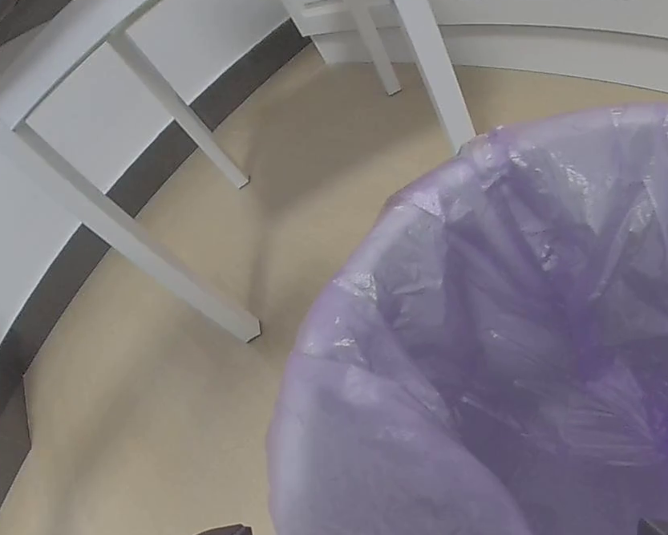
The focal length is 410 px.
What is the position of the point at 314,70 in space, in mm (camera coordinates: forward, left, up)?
(1005, 61, 484)

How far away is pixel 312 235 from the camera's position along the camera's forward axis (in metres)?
0.60

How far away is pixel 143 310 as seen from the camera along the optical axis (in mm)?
750

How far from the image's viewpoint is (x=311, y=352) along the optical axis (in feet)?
0.46

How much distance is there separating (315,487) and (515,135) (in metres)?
0.14

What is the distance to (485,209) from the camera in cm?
15.5

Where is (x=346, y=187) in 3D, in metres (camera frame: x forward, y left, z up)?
(0.631, -0.018, 0.120)

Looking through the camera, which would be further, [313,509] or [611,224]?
[611,224]

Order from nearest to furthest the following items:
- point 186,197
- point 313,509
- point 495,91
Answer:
1. point 313,509
2. point 495,91
3. point 186,197

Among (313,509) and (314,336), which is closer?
(313,509)

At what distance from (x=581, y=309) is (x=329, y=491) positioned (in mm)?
128

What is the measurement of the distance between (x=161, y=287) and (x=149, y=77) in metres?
0.35

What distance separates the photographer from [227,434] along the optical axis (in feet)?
1.55

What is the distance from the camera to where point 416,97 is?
69.3cm

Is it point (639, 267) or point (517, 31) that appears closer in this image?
point (639, 267)

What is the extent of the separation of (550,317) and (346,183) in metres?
0.50

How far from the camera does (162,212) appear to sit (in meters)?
0.96

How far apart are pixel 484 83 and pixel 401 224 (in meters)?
0.59

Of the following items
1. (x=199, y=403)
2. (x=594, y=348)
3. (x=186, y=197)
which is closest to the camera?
(x=594, y=348)

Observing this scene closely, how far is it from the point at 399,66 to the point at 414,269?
0.76 meters

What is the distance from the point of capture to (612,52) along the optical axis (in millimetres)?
446

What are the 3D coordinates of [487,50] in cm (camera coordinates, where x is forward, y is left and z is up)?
(61.2, -23.3, 36.1)

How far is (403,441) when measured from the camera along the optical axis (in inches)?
4.75
